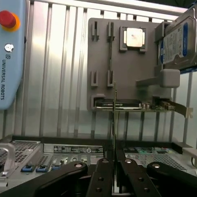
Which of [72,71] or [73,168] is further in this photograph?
[72,71]

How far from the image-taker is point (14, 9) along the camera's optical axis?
0.326 metres

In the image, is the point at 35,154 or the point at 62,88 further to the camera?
the point at 62,88

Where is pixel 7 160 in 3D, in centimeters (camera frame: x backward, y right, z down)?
(-24.0, -13.3, 9.0)

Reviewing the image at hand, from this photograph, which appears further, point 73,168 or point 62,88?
point 62,88

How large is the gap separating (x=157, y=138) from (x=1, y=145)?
1.094 ft

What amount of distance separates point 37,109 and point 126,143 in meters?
0.222

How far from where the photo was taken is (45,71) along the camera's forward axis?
37.5cm

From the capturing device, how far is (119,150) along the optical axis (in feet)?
0.439

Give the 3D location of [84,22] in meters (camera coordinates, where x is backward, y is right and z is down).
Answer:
(-0.381, -0.032, -0.178)

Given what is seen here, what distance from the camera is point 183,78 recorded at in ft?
1.323

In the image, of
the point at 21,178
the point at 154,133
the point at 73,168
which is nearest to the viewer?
the point at 73,168

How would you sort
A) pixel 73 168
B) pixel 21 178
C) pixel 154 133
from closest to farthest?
pixel 73 168, pixel 21 178, pixel 154 133

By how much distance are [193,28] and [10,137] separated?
41.5 centimetres

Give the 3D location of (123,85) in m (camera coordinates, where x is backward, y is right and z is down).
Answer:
(-0.382, 0.060, -0.031)

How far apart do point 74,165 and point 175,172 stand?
6.1cm

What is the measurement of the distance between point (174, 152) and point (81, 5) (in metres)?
0.402

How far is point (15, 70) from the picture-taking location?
12.91 inches

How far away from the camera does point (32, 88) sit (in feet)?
1.225

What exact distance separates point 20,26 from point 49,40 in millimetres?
66

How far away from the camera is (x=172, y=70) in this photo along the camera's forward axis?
0.250 metres

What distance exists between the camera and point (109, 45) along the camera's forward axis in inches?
14.86

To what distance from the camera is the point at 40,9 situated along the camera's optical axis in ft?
1.218
